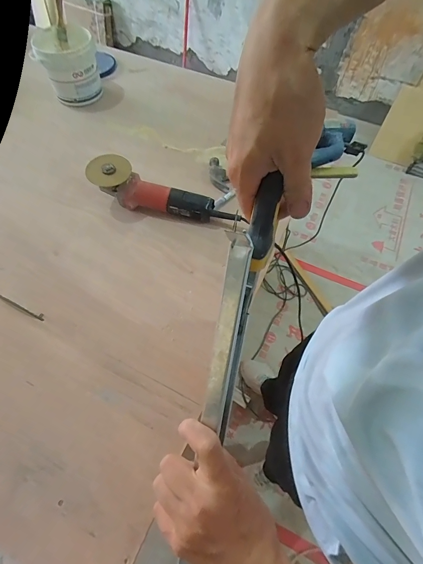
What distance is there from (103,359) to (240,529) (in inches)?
15.02

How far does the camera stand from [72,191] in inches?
29.79

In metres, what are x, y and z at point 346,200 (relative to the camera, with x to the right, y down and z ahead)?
(0.745, -0.454, 1.717)

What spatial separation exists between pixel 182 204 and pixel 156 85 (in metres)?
0.530

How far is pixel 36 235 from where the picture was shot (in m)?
0.697

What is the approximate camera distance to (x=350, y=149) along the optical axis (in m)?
0.827

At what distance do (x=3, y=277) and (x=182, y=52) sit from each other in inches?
76.43

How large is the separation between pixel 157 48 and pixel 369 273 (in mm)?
1893

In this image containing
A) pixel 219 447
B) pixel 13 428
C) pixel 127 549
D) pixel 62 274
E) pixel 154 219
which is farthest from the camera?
pixel 154 219

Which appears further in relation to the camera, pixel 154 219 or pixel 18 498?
pixel 154 219

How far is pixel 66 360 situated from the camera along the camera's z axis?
560mm

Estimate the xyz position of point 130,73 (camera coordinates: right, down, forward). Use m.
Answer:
(-0.252, -0.649, 0.966)

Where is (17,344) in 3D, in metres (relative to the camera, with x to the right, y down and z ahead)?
(-0.356, 0.115, 0.570)

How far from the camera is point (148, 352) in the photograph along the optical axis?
57.0 cm

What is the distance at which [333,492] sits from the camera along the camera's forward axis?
33.7cm

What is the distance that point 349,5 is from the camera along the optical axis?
20.0cm

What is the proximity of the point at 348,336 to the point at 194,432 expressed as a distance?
0.581 ft

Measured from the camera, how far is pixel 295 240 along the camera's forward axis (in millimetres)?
1629

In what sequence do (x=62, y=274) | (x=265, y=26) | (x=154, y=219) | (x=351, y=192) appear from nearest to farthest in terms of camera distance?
(x=265, y=26), (x=62, y=274), (x=154, y=219), (x=351, y=192)

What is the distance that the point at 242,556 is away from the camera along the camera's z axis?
0.257m

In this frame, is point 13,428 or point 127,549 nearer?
point 127,549

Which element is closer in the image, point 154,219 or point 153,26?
point 154,219

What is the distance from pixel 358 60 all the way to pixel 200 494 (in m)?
2.114
